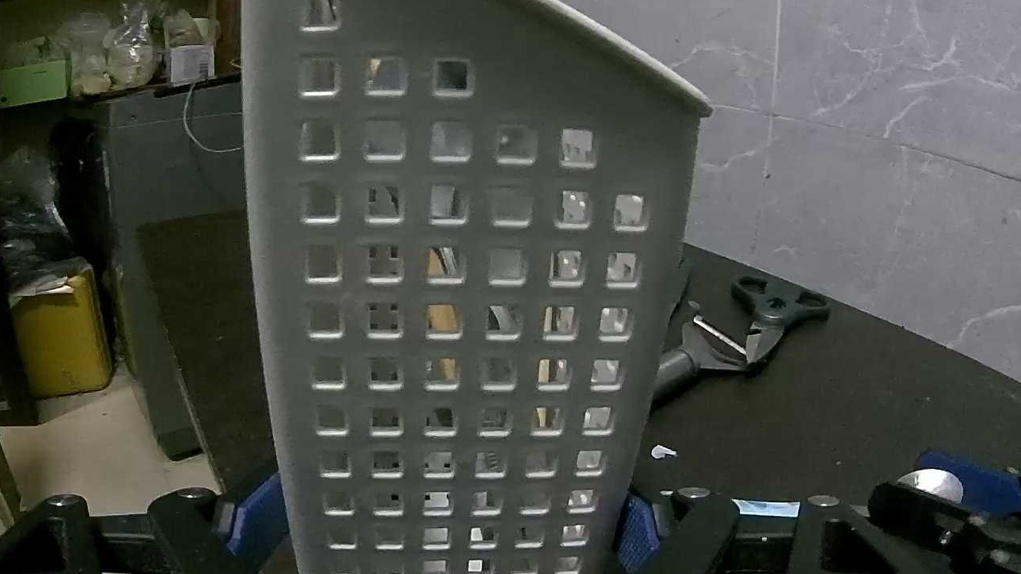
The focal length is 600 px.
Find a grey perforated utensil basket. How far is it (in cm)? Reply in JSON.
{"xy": [470, 169], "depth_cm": 8.4}
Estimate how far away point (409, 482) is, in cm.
10.4
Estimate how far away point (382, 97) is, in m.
0.08
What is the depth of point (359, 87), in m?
0.08
